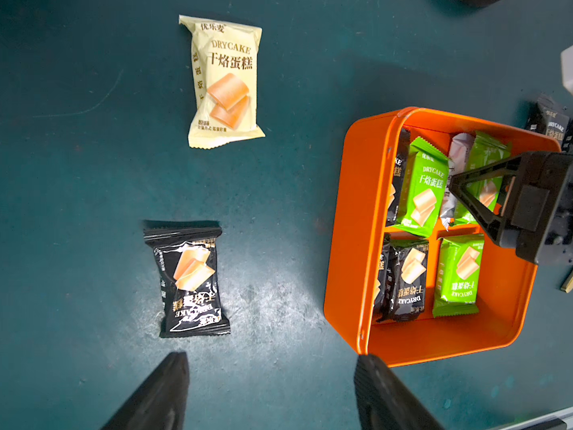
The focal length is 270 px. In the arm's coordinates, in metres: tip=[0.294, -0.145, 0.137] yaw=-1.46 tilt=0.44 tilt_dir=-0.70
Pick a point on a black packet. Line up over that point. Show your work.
Black packet: pixel (189, 280)
Going straight down, the gripper lands at: (222, 260)
Gap right in the picture ≈ -0.026 m
Gap up in the picture ≈ -0.006 m
Picture right, in the arm's axes = (cos(yaw), sin(yaw)) = (cos(-1.46), sin(-1.46)) = (0.111, -0.994)
Picture up, in the arm's axes = (-sin(yaw), cos(yaw)) = (0.994, 0.111)
Move = gap right × picture right + gap up × picture up = -0.026 × (0.111, -0.994) + (-0.006) × (0.994, 0.111) = (-0.009, 0.025) m
New position = tip + move = (0.294, -0.145) + (-0.009, 0.025) = (0.285, -0.120) m
Distance to move = √((-0.009)² + 0.025²) = 0.027 m
Already lined up (within 0.02 m)? 0.027 ≥ 0.02, so no
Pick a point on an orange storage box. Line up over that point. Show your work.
Orange storage box: pixel (347, 235)
Going straight down, the gripper lands at: (222, 260)
Gap right in the picture ≈ 0.097 m
Gap up in the picture ≈ 0.017 m
Picture right, in the arm's axes = (cos(yaw), sin(yaw)) = (cos(-1.46), sin(-1.46)) = (0.111, -0.994)
Picture up, in the arm's axes = (-sin(yaw), cos(yaw)) = (0.994, 0.111)
Move = gap right × picture right + gap up × picture up = 0.097 × (0.111, -0.994) + 0.017 × (0.994, 0.111) = (0.028, -0.095) m
New position = tip + move = (0.294, -0.145) + (0.028, -0.095) = (0.322, -0.240) m
Distance to move = √(0.028² + (-0.095)²) = 0.099 m
Already lined up (within 0.02 m)? 0.099 ≥ 0.02, so no
